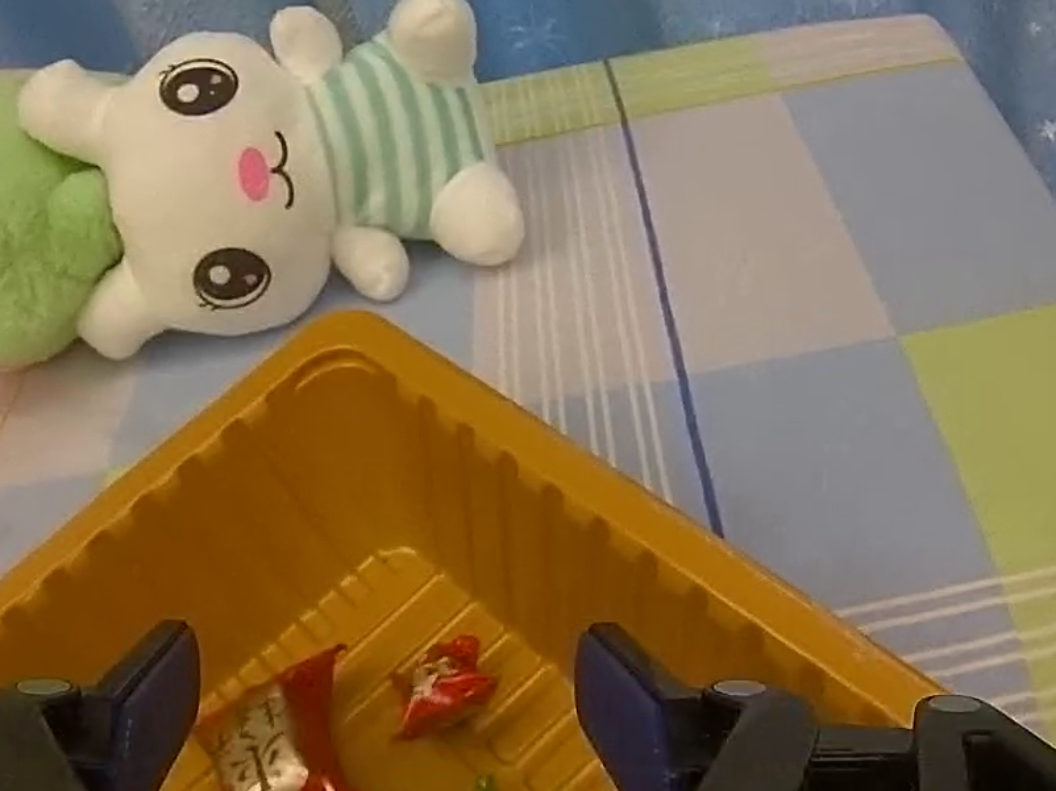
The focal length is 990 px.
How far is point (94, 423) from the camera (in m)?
0.404
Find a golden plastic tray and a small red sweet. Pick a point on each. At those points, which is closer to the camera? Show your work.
Golden plastic tray: at (256, 470), depth ≈ 27.7 cm
Small red sweet: at (445, 686), depth ≈ 23.9 cm
Comparison: 23.9 < 27.7
Closer to the camera: small red sweet
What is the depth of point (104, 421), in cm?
40.1
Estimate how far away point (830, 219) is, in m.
0.343
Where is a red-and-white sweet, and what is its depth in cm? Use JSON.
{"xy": [278, 765], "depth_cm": 22.8}
